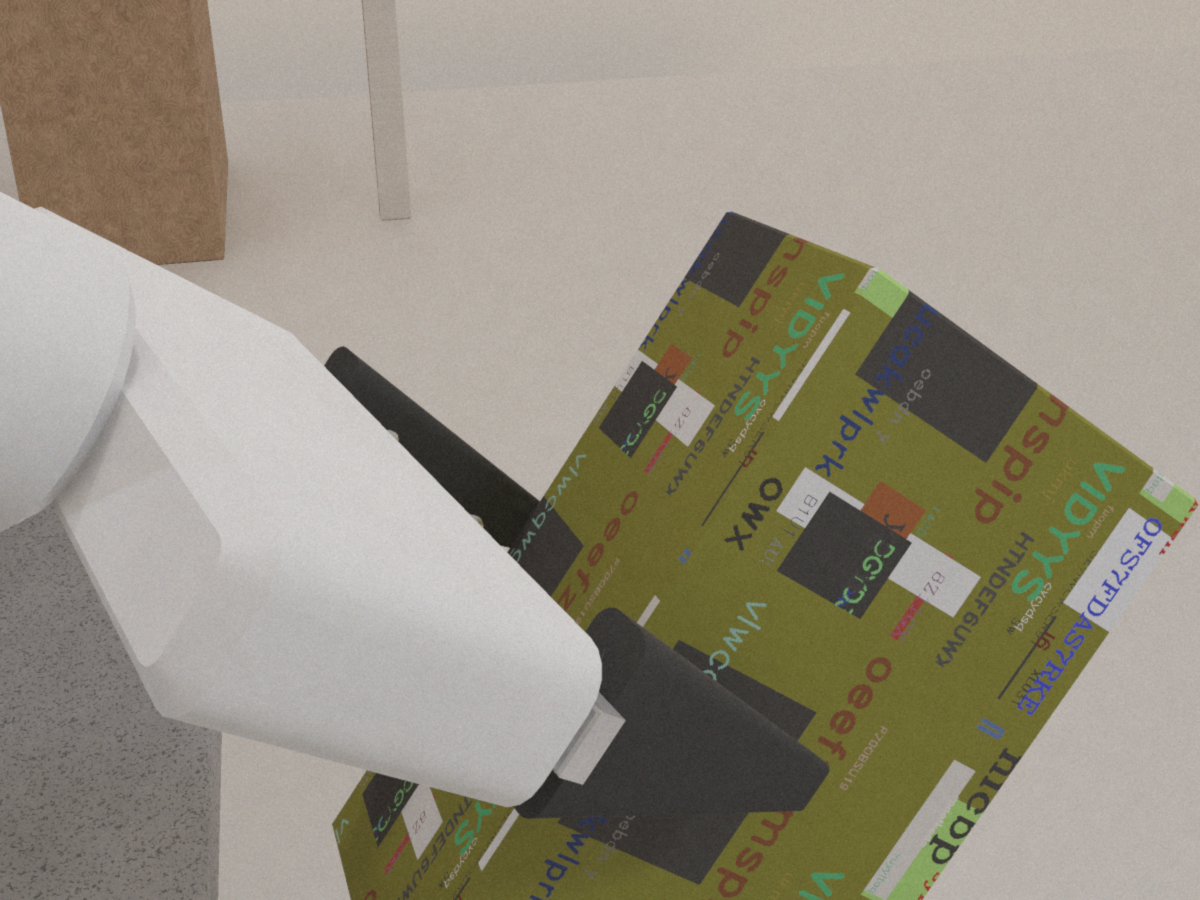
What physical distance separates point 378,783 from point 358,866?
2.0cm

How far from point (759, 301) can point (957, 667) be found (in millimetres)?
84

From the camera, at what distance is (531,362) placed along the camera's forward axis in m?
2.455

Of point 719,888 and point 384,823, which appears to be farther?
point 384,823

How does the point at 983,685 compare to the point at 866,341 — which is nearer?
the point at 866,341

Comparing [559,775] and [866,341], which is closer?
[559,775]

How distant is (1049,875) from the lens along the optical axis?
1321mm

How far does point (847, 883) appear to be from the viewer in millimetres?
295

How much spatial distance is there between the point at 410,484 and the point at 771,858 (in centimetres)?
12.0

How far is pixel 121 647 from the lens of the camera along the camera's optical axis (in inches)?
23.99

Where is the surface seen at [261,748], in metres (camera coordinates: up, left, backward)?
(-0.317, 0.359, -1.506)

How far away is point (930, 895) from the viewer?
1.300 m

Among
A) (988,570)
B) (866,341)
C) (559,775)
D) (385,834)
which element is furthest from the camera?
(385,834)

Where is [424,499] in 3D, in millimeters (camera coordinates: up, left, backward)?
(-8, 27, -217)

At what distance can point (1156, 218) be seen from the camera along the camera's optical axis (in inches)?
124.28

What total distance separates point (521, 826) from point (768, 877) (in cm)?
5.6

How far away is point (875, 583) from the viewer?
0.274 m

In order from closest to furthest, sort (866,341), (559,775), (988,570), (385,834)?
(559,775), (866,341), (988,570), (385,834)

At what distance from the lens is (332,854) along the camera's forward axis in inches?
53.50

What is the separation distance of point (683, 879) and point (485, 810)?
0.042 meters

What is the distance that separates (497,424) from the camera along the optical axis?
7.312 ft

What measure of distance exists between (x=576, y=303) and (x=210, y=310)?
2.473 metres

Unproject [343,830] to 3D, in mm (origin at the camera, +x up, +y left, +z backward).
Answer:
(-87, 59, -326)
